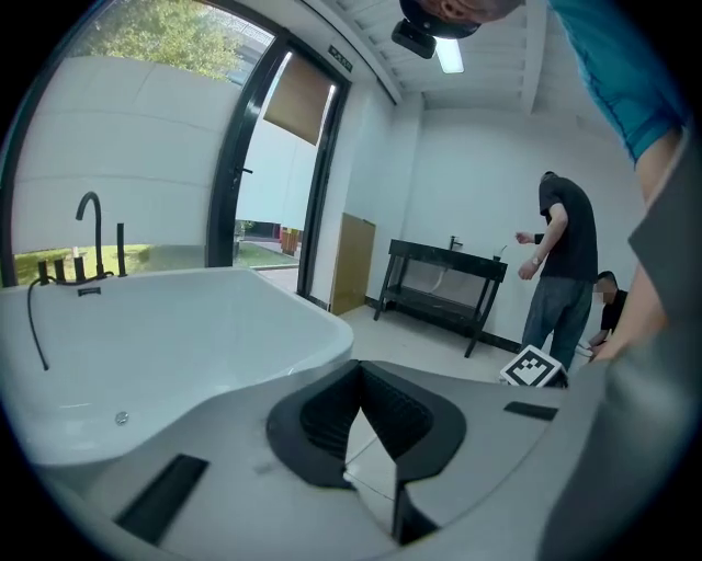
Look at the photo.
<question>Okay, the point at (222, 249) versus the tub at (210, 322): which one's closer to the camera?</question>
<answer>The tub at (210, 322).</answer>
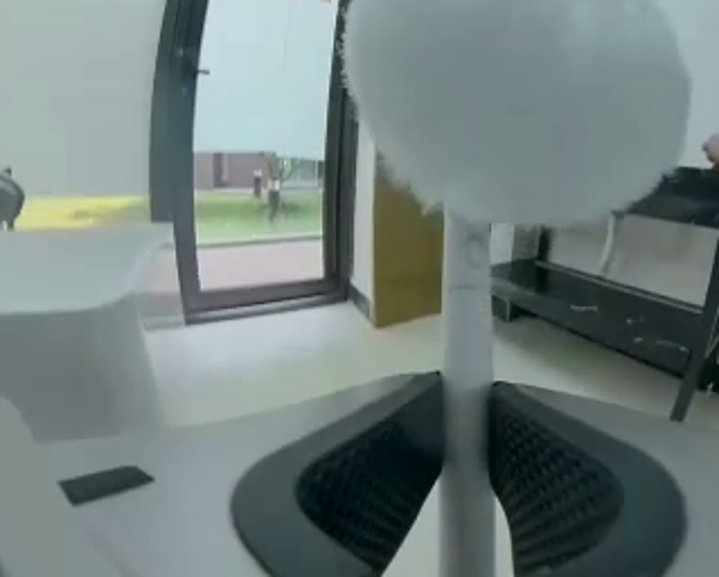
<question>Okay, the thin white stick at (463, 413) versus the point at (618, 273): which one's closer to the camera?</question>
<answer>The thin white stick at (463, 413).</answer>
